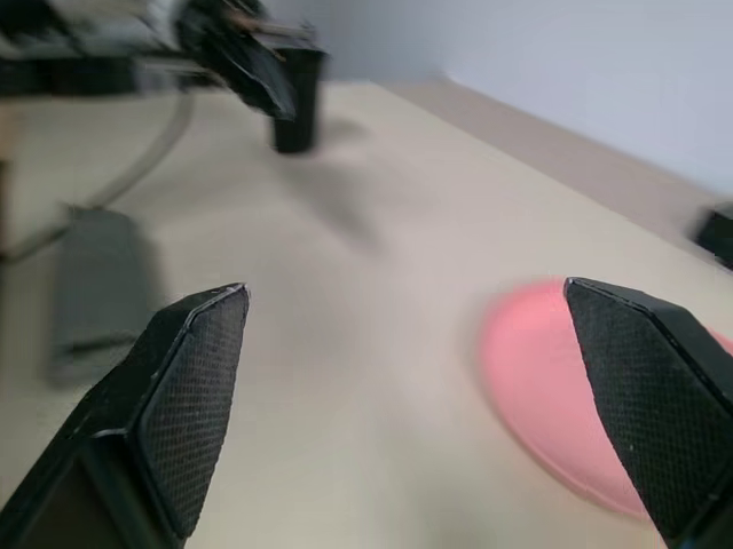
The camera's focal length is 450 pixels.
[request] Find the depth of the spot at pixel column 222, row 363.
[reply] 8.4 cm
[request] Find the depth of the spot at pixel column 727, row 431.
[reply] 5.7 cm
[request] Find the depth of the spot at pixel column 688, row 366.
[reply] 6.4 cm
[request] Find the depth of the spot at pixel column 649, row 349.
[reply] 7.2 cm
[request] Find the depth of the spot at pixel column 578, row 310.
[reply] 9.6 cm
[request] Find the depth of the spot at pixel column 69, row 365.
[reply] 26.0 cm
